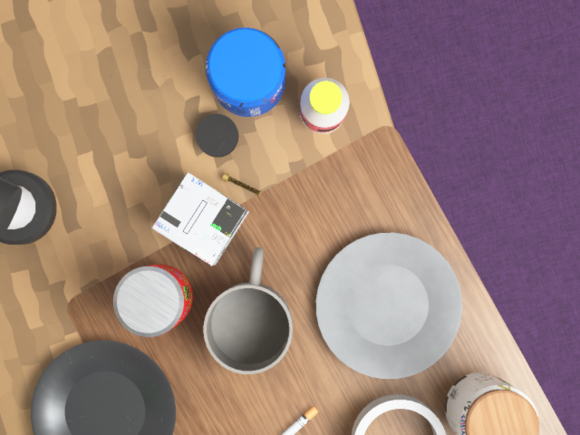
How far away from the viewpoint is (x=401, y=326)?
1.353m

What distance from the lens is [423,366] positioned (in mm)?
1339

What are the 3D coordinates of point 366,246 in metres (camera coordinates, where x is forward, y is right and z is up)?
(1.344, 0.077, -0.029)

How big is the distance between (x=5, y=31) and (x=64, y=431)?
16.26 inches

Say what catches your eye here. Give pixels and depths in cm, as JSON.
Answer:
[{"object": "bottle", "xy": [323, 105], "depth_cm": 123.2}, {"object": "can", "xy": [152, 300], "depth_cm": 123.5}]

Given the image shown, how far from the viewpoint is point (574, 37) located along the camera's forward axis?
2168 mm

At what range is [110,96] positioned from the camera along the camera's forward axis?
1362 mm

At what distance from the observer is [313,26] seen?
136.3 cm

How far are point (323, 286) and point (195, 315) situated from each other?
0.135 meters

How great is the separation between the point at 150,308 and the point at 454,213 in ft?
3.322

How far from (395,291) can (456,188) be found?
2.740 ft

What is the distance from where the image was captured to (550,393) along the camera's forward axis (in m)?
2.157

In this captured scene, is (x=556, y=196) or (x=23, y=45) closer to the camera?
(x=23, y=45)

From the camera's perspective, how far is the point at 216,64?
123.8cm

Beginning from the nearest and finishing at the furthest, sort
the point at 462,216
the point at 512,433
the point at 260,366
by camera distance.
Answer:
the point at 512,433
the point at 260,366
the point at 462,216

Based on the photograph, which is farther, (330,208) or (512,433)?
(330,208)

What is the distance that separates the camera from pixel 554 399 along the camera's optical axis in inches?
84.90

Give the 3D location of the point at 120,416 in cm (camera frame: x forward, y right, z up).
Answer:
(135.1, -17.2, -20.2)
